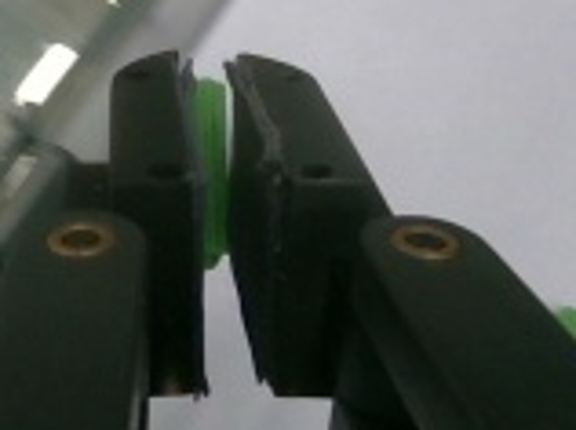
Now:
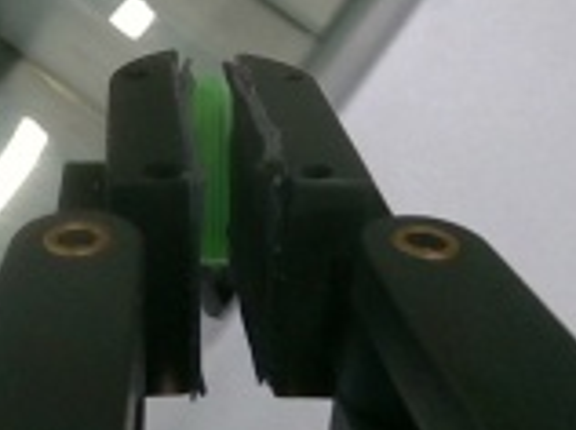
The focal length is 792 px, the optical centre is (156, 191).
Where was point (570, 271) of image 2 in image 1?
hidden
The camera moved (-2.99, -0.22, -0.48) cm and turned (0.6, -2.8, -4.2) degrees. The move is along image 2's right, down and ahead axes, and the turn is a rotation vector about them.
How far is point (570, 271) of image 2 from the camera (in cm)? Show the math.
In image 1: hidden, so can't triangulate
Depth by eye ≈ 18.1 cm
